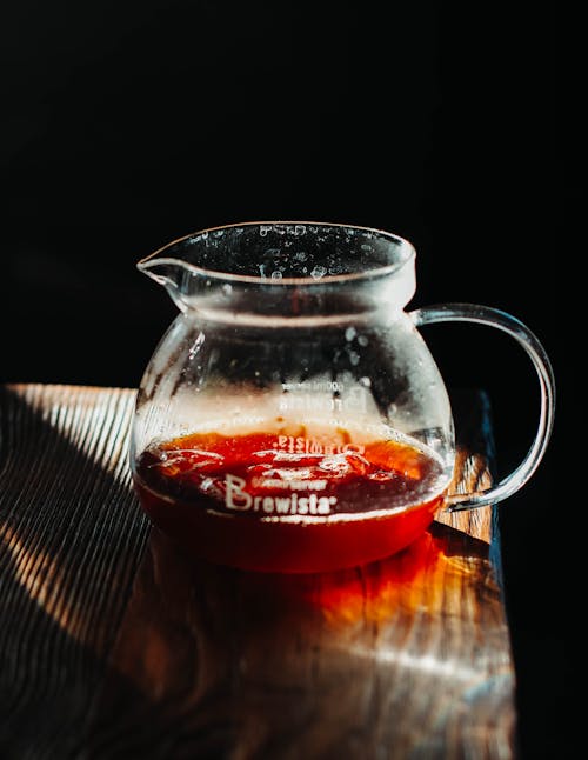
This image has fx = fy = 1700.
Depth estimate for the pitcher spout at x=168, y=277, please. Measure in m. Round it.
approx. 0.62 m

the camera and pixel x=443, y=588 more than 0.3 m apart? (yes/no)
yes

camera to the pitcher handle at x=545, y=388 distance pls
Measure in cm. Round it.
approx. 63 cm

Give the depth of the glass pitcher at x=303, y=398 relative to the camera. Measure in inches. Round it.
approx. 24 in

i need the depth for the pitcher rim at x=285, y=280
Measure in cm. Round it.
approx. 58 cm

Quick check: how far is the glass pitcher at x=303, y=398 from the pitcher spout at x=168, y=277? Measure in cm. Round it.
approx. 7 cm

